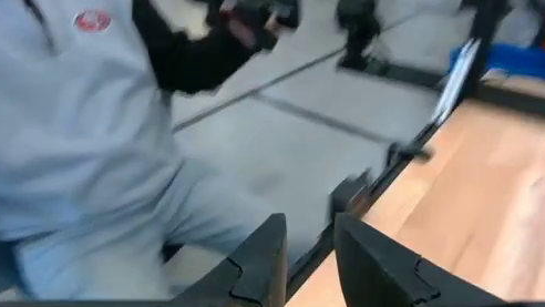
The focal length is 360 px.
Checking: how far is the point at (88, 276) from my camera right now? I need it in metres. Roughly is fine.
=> 0.60 metres.
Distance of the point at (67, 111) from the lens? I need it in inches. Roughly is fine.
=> 22 inches.
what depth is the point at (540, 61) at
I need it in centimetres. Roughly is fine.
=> 208 centimetres.
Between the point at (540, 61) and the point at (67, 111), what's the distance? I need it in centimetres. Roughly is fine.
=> 245 centimetres.
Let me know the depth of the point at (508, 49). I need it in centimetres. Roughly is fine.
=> 221 centimetres.
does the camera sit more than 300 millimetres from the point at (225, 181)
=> Yes.
